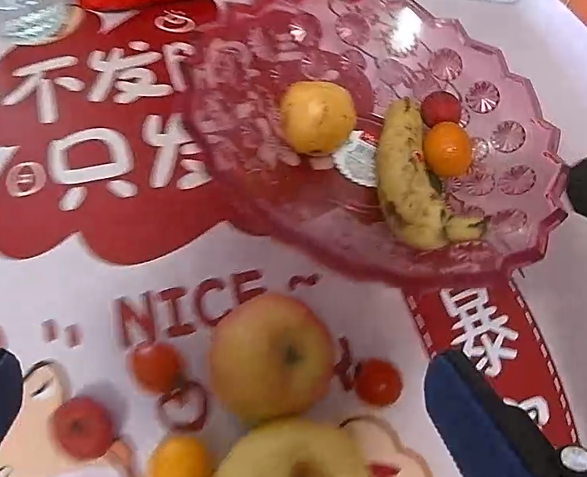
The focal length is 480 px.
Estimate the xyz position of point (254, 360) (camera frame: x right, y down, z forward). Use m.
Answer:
(-0.016, 0.055, 0.211)

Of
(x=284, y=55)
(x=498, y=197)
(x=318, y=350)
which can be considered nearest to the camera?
(x=318, y=350)

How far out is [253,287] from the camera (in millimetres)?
292

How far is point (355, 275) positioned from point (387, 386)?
7.4 centimetres

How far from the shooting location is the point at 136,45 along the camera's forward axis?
15.30 inches

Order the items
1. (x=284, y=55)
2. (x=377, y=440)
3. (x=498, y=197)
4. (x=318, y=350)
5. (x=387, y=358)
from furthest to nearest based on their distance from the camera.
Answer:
(x=284, y=55) → (x=498, y=197) → (x=387, y=358) → (x=377, y=440) → (x=318, y=350)

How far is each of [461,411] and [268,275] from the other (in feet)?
0.687

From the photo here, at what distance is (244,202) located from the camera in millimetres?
241

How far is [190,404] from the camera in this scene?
0.249 m

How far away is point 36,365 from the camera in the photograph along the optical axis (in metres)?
0.240

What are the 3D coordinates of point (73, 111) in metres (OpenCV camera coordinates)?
(-0.170, -0.100, 0.338)

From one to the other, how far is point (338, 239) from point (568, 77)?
423mm

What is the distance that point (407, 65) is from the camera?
0.386m

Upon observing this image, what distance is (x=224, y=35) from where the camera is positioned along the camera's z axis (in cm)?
31.9

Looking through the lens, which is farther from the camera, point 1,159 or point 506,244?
point 1,159

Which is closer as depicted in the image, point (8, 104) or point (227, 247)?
point (227, 247)

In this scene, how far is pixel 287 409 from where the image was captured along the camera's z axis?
21.7 centimetres

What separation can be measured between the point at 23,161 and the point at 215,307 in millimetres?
180

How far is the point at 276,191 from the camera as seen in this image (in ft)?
0.978

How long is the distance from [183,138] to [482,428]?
0.303 m

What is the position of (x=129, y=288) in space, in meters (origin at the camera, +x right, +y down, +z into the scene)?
(-0.098, 0.031, 0.276)

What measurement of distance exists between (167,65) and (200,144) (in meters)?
0.166

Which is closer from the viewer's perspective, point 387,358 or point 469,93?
point 387,358
